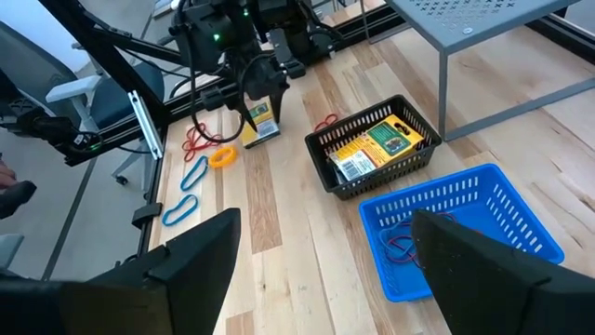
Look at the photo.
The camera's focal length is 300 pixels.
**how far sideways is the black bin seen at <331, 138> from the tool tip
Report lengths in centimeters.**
3.9 cm to the right

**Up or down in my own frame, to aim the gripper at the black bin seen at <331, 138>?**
down

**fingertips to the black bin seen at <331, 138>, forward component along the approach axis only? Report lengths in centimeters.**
34.6 cm

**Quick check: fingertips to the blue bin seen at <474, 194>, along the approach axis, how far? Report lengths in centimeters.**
22.0 cm

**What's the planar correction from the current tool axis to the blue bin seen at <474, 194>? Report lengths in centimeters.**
19.4 cm to the right; 9.4 cm down

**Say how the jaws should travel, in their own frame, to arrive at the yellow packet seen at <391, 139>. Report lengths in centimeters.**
12.0 cm to the right; 5.3 cm down; 31.2 cm forward

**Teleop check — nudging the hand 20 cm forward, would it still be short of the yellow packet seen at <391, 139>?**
yes

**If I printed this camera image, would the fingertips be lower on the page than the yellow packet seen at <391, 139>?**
yes

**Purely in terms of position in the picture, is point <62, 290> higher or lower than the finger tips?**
lower

